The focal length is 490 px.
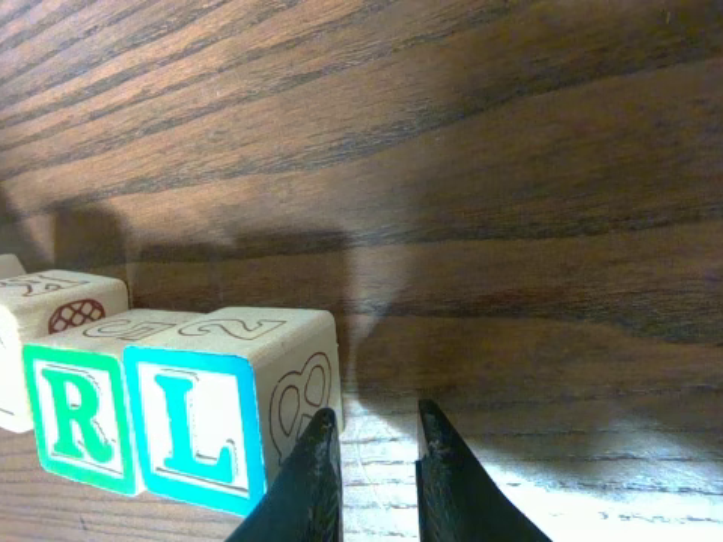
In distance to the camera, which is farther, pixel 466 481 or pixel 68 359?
pixel 68 359

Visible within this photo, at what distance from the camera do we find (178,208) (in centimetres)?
11.8

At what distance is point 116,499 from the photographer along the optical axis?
148mm

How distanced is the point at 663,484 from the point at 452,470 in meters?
0.04

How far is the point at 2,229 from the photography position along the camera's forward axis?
14.7cm

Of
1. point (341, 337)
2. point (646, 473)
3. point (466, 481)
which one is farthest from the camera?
point (341, 337)

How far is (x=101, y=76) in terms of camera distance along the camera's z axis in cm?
12.1

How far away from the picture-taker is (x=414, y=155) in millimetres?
93

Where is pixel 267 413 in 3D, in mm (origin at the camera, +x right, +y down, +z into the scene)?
(-16, 24, 82)

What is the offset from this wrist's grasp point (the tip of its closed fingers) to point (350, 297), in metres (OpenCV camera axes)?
(-0.002, -0.029, 0.009)

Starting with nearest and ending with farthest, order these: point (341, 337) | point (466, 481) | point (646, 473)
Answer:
1. point (466, 481)
2. point (646, 473)
3. point (341, 337)

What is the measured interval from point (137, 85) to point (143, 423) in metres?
0.08

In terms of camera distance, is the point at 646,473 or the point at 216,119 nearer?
the point at 646,473

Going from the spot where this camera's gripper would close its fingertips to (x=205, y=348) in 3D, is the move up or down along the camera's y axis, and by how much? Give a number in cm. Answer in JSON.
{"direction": "up", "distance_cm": 2.1}

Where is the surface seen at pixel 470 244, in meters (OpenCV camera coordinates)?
(0.020, -0.005, 0.092)

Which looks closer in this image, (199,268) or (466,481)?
(466,481)

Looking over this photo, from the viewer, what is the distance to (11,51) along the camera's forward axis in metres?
0.13

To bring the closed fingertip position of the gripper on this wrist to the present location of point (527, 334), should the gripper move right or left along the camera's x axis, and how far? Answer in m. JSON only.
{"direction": "right", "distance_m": 0.031}

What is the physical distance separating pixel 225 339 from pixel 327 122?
4.7cm

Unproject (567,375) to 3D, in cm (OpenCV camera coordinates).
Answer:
(3.7, 1.9, 8.9)

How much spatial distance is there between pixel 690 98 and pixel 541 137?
22 millimetres

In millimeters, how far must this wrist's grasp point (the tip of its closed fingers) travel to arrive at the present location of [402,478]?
18

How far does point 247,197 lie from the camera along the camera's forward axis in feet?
0.36

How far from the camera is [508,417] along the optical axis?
0.09 m

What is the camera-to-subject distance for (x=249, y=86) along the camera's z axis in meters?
0.10

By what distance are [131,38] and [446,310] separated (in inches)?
3.83
